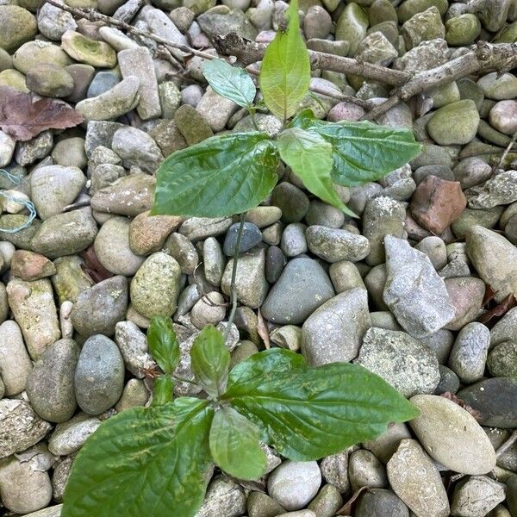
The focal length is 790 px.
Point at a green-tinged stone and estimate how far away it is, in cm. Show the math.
Position in the image: (88, 50)
Opposite edges: (61, 38), (115, 62)
Apparent size = √((115 - 61)² + (62 - 38)²) = 59 px
Actual size ≈ 4.4 cm
Distance = focal length × actual size / apparent size = 790 × 4.4 / 59 = 58.9 cm
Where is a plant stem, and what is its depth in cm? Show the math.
Position in the image: (233, 277)
Opposite edges: (225, 341), (240, 214)
Apparent size = √((240 - 225)² + (341 - 214)²) = 128 px
Actual size ≈ 7.1 cm
Distance = focal length × actual size / apparent size = 790 × 7.1 / 128 = 43.8 cm
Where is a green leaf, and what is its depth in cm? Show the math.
Position in the image: (314, 402)
Opposite edges: (227, 390), (417, 414)
Apparent size = √((417 - 227)² + (414 - 390)²) = 192 px
Actual size ≈ 8.5 cm
Distance = focal length × actual size / apparent size = 790 × 8.5 / 192 = 35.0 cm
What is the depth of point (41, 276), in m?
0.508
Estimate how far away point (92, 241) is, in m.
0.522
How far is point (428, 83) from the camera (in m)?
0.559
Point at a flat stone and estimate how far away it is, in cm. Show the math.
Position in the image: (414, 289)
Opposite edges: (389, 235), (433, 332)
Apparent size = √((433 - 389)² + (332 - 235)²) = 107 px
Actual size ≈ 6.6 cm
Distance = focal length × actual size / apparent size = 790 × 6.6 / 107 = 48.7 cm
